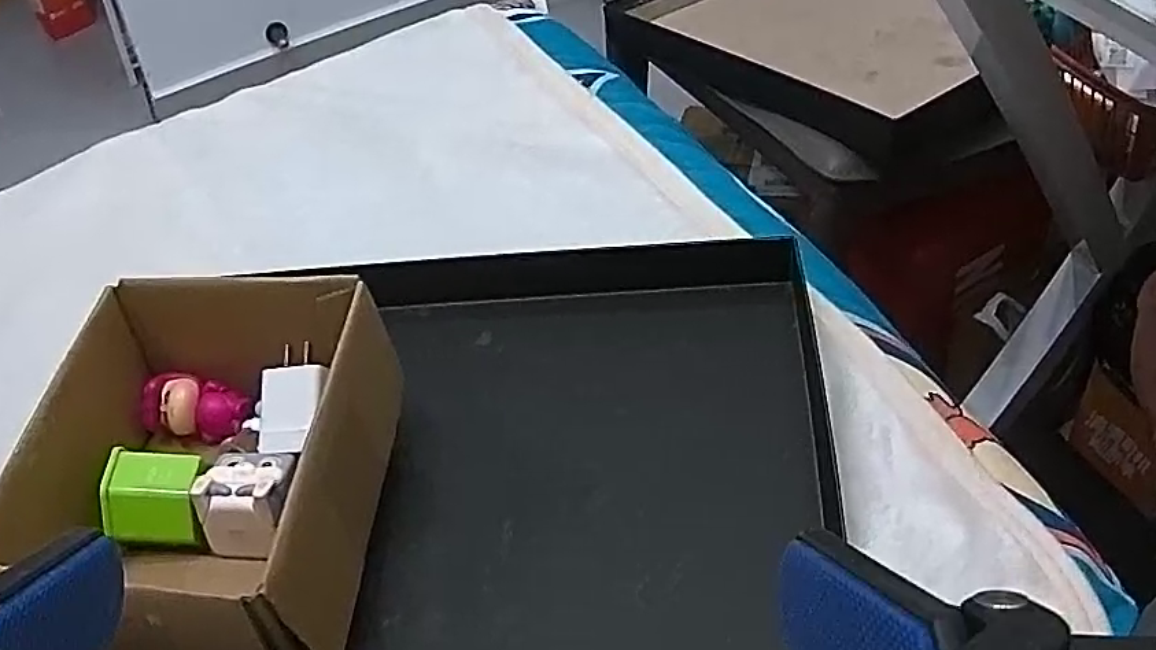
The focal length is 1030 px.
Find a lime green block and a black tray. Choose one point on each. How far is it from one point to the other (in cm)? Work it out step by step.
Lime green block: pixel (147, 484), depth ≈ 49.0 cm
Black tray: pixel (612, 447), depth ≈ 52.5 cm
Gap across the image ≈ 23.5 cm
Depth gap = 52.5 - 49.0 = 3.5 cm
Total distance = sqrt(gap across the image^2 + depth gap^2) = sqrt(23.5^2 + 3.5^2) = 23.8 cm
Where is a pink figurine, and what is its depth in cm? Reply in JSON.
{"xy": [178, 403], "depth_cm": 55.2}
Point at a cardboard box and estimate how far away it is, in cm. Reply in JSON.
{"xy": [254, 632], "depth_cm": 38.4}
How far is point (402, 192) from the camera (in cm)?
74.7
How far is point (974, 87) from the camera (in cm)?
67.1
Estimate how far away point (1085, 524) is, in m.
0.730
